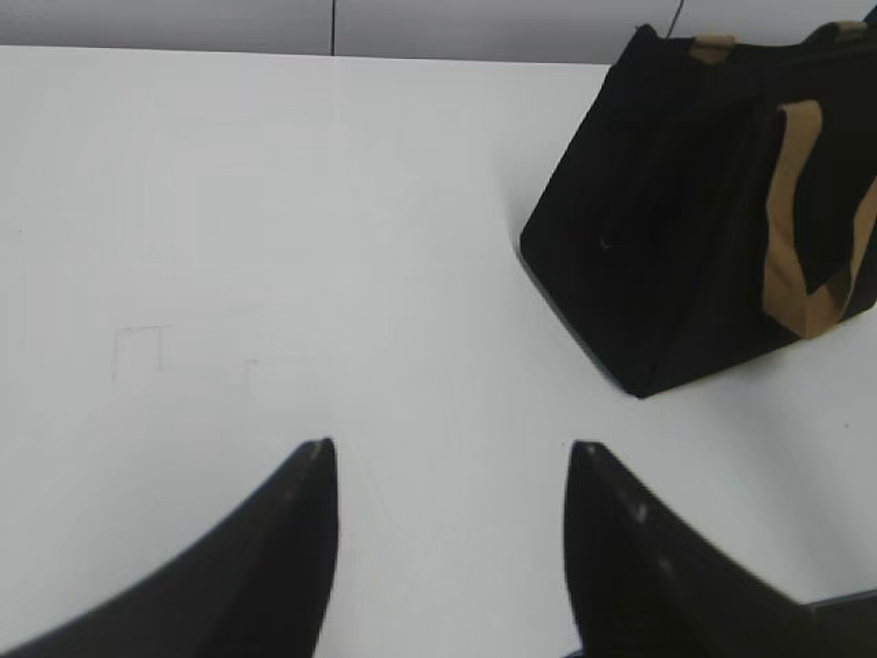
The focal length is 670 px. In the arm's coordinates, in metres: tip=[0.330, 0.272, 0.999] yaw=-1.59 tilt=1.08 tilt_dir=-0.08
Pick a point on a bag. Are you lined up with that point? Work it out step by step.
Bag: at (685, 206)
Going straight down, the gripper lands: below the picture
Error right in the picture ~ 0.141 m
Error up in the picture ~ 0.228 m
Picture right, in the arm's axes = (cos(yaw), sin(yaw)) = (cos(-1.59), sin(-1.59)) = (-0.019, -1.000)
Picture up, in the arm's axes = (-sin(yaw), cos(yaw)) = (1.000, -0.019)
Move = error right * picture right + error up * picture up = 0.141 * (-0.019, -1.000) + 0.228 * (1.000, -0.019) = (0.225, -0.145) m
Target = tip + move = (0.330, 0.272) + (0.225, -0.145) = (0.555, 0.127) m
Length of the move = sqrt(0.225**2 + (-0.145)**2) = 0.268 m
Lined up (within 0.02 m)? 0.268 >= 0.02, so no
